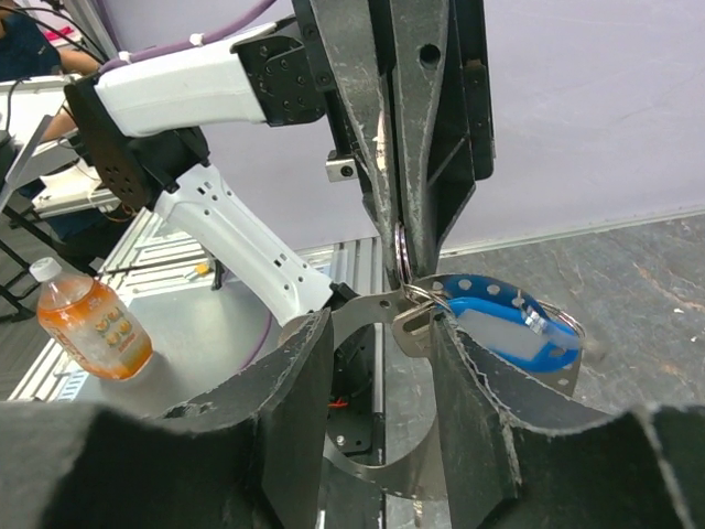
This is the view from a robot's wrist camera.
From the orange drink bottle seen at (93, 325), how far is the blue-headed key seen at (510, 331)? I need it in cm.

About 64.6 centimetres.

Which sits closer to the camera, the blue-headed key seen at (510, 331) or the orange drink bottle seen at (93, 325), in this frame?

That would be the blue-headed key.

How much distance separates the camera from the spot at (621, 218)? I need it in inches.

Maybe 29.0 inches.

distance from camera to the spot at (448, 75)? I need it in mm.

Estimated at 182 millimetres.

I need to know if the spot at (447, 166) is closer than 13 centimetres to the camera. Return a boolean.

False

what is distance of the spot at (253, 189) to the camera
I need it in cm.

Roughly 81.3 centimetres.

